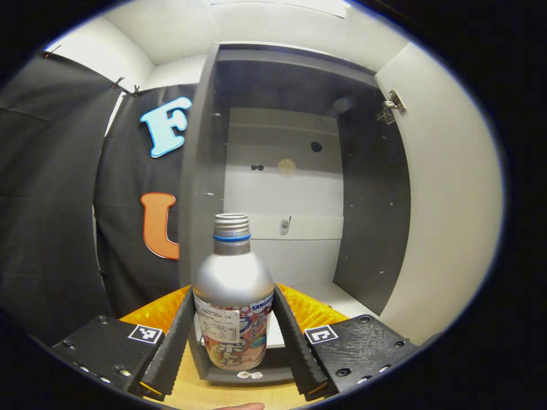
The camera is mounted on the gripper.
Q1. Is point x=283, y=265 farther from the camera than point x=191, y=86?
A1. No

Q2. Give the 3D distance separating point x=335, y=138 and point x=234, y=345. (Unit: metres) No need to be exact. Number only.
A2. 0.61

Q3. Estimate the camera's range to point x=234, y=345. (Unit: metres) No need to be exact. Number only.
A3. 0.10

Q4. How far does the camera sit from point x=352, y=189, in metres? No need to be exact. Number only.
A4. 0.47

